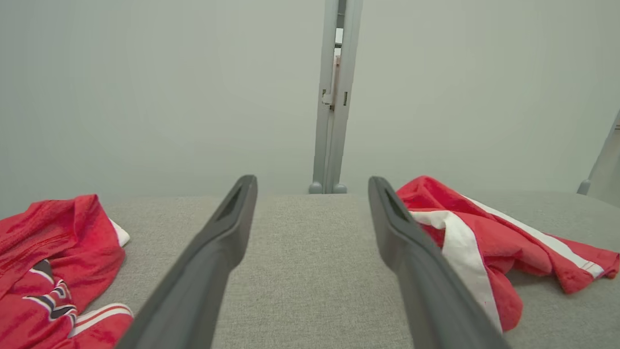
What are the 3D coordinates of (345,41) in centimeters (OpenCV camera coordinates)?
(8.5, -31.5, 65.5)

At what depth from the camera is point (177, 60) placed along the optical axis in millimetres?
615

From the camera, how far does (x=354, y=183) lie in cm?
81.8

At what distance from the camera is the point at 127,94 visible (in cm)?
62.4

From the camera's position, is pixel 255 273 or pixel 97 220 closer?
pixel 255 273

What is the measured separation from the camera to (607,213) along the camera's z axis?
493mm

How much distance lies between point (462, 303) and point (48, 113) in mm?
857

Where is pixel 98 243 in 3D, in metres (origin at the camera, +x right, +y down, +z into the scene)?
(-0.228, 0.075, 0.291)

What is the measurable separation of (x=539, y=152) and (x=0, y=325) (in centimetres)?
118.7

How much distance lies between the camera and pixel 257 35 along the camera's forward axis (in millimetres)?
623

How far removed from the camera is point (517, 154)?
86.5 centimetres

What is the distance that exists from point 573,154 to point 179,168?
1224 millimetres

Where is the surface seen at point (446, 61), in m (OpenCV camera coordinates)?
(0.349, -0.290, 0.709)

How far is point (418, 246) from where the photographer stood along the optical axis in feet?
0.25

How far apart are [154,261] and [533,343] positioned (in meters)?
0.38

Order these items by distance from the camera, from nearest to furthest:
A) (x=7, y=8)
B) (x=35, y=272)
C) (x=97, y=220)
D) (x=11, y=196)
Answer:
(x=35, y=272) → (x=97, y=220) → (x=7, y=8) → (x=11, y=196)

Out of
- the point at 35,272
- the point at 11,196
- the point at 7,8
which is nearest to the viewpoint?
the point at 35,272

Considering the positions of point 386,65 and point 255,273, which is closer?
point 255,273

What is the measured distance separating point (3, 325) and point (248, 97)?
58.2 cm

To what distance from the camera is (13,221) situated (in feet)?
0.81

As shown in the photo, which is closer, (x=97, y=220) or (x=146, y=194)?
(x=97, y=220)

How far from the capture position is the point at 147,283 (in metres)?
0.27

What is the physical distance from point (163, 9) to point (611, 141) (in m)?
1.39
